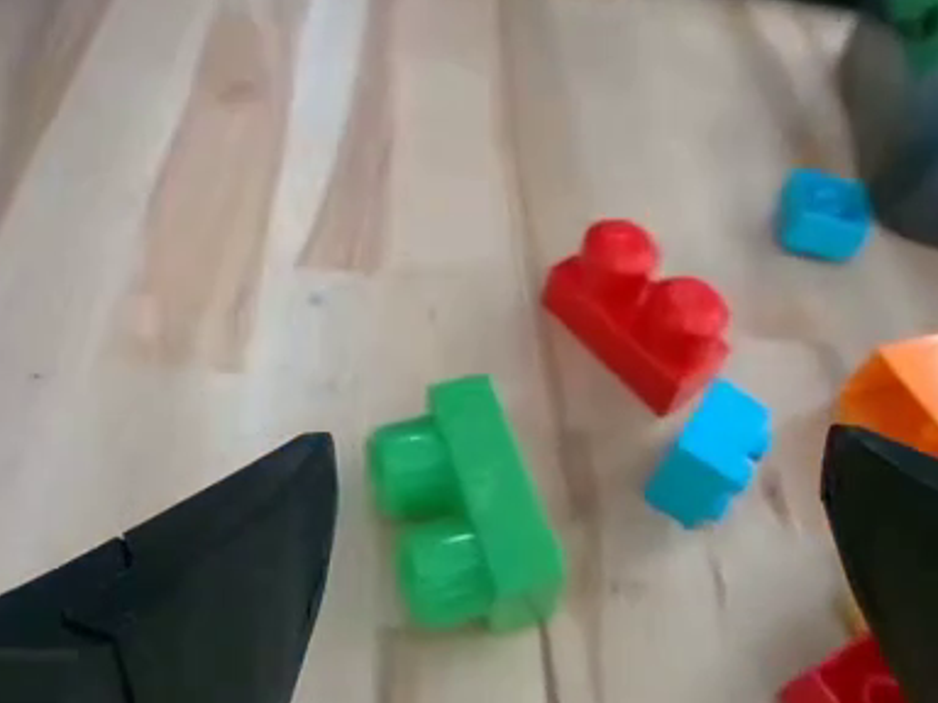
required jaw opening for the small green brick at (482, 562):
4 cm
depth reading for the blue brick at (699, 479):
23 cm
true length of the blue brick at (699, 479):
4 cm
